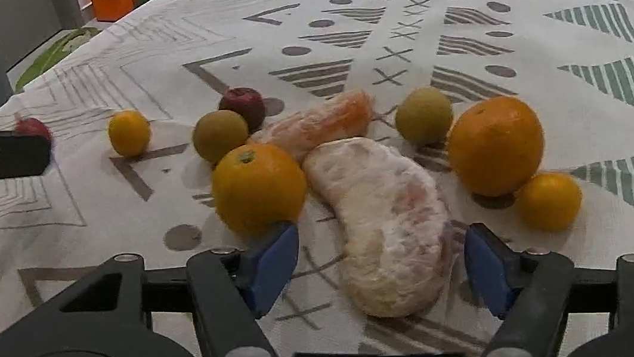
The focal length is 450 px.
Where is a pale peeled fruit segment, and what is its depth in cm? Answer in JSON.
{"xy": [389, 205], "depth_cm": 16.2}
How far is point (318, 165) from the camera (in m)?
0.187
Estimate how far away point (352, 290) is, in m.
0.147
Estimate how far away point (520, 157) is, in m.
0.168
